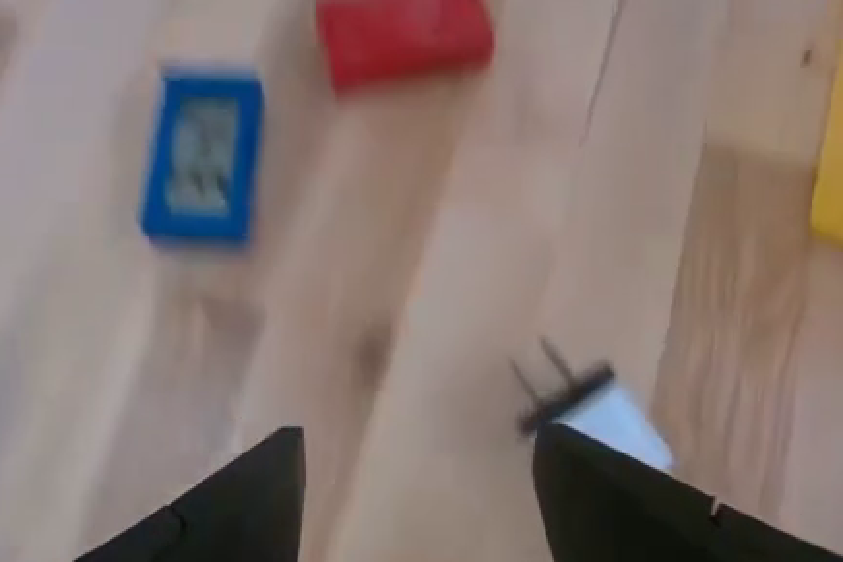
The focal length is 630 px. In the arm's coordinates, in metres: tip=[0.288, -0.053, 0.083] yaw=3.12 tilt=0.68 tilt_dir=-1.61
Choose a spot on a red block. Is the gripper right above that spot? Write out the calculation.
Red block: pixel (398, 33)
Going straight down, the gripper lands at: (398, 500)
Gap right in the image ≈ 0.000 m
Gap up in the image ≈ 0.165 m
Image right, in the arm's axes = (cos(yaw), sin(yaw)) = (cos(3.12), sin(3.12)) = (-1.000, 0.022)
Image up, in the arm's axes = (-sin(yaw), cos(yaw)) = (-0.022, -1.000)
Move = gap right · image right + gap up · image up = 0.000 · (-1.000, 0.022) + 0.165 · (-0.022, -1.000) = (-0.004, -0.165) m
Target = tip + move = (0.288, -0.053) + (-0.004, -0.165) = (0.284, -0.218) m
Length of the move = √((-0.004)² + (-0.165)²) = 0.165 m
Lined up (within 0.02 m)? 0.165 ≥ 0.02, so no
